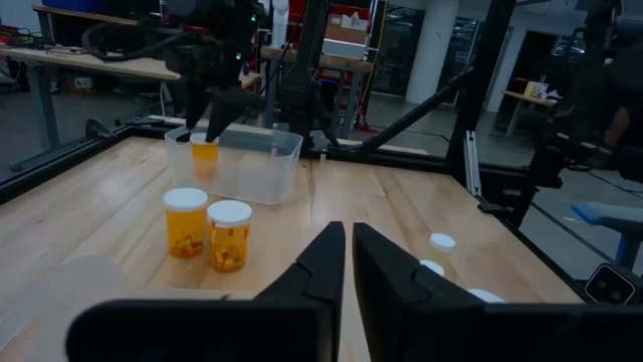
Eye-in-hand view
- the large white cap at [443, 241] fingertip range: 28.1 centimeters
